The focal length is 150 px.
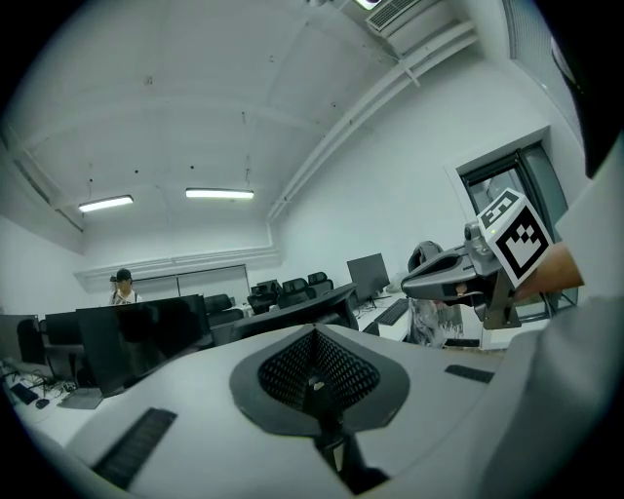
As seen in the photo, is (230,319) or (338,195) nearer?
(230,319)

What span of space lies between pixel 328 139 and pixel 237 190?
1.72 m

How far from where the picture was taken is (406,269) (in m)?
1.59

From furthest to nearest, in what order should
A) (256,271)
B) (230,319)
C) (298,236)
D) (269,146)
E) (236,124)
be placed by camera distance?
(256,271), (298,236), (269,146), (236,124), (230,319)

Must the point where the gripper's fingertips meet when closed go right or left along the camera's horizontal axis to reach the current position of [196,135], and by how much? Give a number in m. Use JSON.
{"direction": "left", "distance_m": 1.730}

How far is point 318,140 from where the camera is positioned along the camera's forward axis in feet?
7.44

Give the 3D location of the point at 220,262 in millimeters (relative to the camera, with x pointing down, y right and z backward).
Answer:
(257, -2201, -3202)

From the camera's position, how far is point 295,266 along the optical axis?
12.141 ft

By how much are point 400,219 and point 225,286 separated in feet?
13.13

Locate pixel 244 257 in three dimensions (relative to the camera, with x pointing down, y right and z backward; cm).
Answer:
(14.7, -172.3, -352.2)

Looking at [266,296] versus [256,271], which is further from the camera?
[256,271]

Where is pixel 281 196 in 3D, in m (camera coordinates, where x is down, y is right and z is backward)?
(-1.172, -0.654, -2.944)

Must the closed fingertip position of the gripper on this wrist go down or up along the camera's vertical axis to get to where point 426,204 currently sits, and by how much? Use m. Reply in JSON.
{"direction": "up", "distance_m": 0.565}

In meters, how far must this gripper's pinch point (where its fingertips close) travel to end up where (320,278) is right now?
2.38

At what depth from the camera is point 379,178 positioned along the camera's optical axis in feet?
5.57

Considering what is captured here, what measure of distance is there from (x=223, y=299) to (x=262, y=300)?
1.21 metres

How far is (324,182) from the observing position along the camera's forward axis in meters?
2.54

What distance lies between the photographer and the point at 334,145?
180.1 cm

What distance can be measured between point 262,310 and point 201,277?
2.08 m

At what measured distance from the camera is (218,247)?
3226 millimetres

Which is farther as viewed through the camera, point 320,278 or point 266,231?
point 266,231

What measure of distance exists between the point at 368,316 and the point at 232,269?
11.939 feet

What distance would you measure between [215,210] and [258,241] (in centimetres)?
139.0

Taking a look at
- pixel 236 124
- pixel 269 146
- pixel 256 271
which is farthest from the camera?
pixel 256 271

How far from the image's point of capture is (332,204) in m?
2.44

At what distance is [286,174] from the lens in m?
3.01

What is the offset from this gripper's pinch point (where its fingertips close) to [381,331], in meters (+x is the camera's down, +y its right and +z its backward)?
(0.431, 0.411, -0.668)
